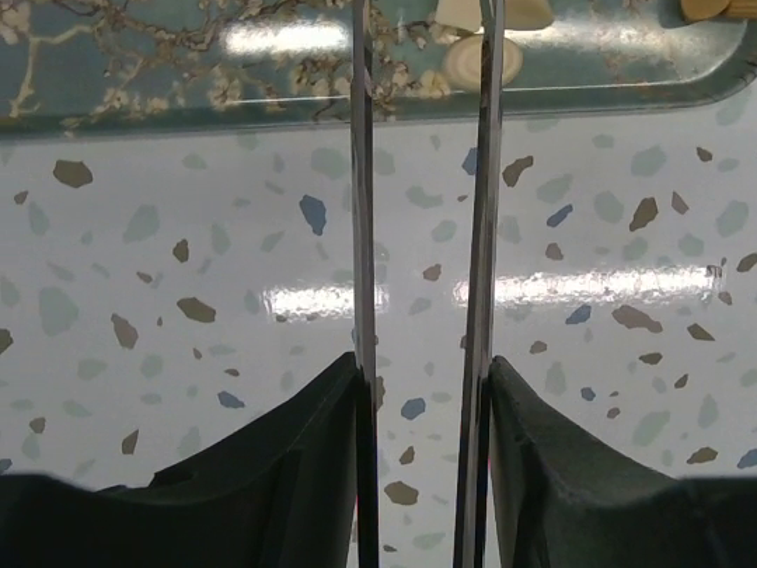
Q: how far are the fingertips from the tray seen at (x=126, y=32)?
A) 579 millimeters
B) 363 millimeters
C) 228 millimeters
C) 228 millimeters
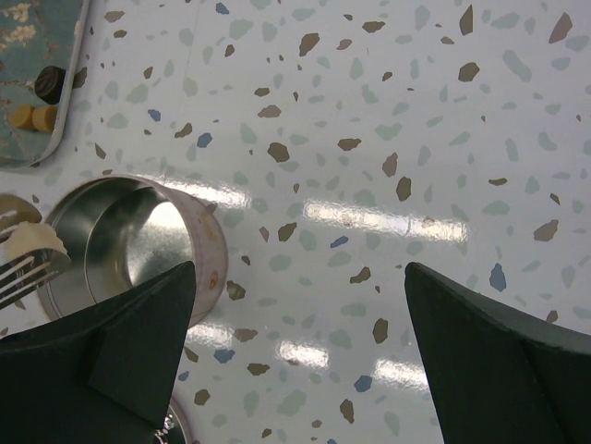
Q: how far are the fingertips from the chocolate seen at (x=50, y=79)?
A) 730 millimeters
B) 1564 millimeters
C) 341 millimeters
C) 341 millimeters
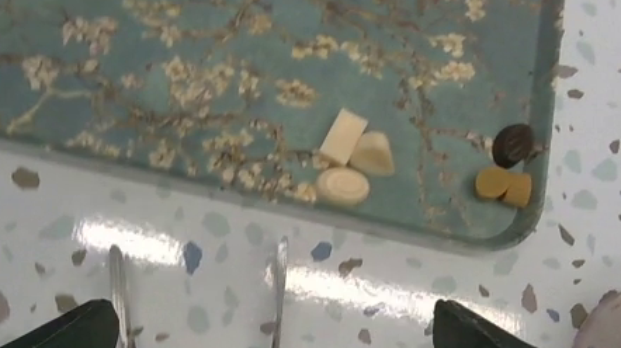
Q: how far are the fingertips from the blossom-patterned tray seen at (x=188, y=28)?
A) 112 millimeters
B) 306 millimeters
C) 185 millimeters
B) 306 millimeters
